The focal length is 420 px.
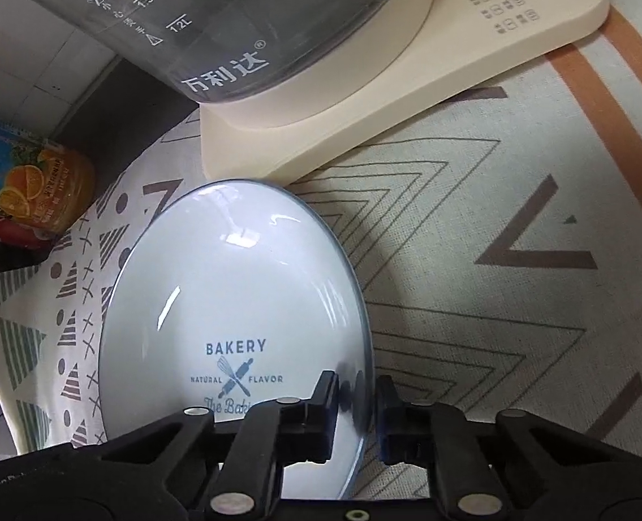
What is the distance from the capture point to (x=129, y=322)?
21.9 cm

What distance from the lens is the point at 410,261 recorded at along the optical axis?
0.162m

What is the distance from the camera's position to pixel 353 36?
143 mm

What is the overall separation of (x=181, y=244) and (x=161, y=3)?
119 mm

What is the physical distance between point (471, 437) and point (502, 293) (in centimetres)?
7.8

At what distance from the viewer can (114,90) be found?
0.310 metres

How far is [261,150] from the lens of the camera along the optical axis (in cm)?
19.2

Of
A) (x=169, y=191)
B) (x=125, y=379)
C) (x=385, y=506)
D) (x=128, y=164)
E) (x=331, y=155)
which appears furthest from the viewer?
(x=128, y=164)

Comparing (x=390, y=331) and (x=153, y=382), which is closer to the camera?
(x=390, y=331)

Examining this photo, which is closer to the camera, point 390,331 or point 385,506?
point 385,506

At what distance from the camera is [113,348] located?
0.216 metres

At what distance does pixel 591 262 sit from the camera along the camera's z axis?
12.6cm

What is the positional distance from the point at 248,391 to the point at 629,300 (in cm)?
16.4

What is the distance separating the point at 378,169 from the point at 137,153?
210 mm

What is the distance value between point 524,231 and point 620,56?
0.096 metres

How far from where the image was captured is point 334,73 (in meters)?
0.155

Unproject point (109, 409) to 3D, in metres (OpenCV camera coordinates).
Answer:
(-0.119, 0.080, 0.202)

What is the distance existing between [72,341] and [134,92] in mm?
211

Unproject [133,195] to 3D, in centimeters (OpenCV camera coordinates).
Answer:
(-13.8, -4.9, 28.5)

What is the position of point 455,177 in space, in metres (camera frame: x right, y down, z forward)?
(0.053, -0.034, 0.161)

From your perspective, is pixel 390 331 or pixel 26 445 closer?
pixel 390 331

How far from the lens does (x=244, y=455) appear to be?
0.230 feet

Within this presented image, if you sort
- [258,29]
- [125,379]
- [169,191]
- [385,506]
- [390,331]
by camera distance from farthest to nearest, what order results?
[169,191]
[125,379]
[390,331]
[258,29]
[385,506]
